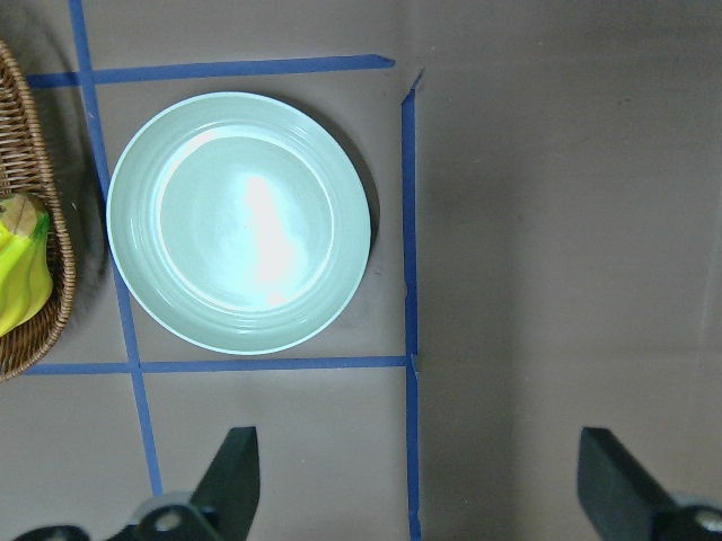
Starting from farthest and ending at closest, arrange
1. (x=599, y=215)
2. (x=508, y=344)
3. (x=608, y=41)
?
(x=508, y=344), (x=599, y=215), (x=608, y=41)

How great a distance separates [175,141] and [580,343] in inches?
14.02

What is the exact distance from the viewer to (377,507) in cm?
48.5

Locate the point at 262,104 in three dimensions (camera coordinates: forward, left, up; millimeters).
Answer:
(372, 77, 117)

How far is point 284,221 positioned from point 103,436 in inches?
10.44

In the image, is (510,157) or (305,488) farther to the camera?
(305,488)

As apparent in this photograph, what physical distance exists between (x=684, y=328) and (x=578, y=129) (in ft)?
0.62

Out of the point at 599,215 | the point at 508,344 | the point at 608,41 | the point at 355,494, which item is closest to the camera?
the point at 608,41

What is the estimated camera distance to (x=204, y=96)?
368 millimetres

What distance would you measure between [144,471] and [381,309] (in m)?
0.27

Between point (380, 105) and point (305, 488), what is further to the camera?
point (305, 488)

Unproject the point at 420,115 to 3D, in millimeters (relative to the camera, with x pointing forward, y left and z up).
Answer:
(390, -37, 114)

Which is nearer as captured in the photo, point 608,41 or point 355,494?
point 608,41

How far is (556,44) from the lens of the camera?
37.4 centimetres

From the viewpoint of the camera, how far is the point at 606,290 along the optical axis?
1.387 ft

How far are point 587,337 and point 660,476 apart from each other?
0.15 metres

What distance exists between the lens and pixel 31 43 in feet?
1.25

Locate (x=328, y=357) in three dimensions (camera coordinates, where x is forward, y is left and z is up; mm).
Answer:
(446, 35, -74)

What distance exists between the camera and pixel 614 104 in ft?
1.26

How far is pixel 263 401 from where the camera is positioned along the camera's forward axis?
459 mm

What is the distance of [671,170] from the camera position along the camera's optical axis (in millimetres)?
397

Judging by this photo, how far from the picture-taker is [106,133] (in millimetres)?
399

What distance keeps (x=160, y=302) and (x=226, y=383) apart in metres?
0.09
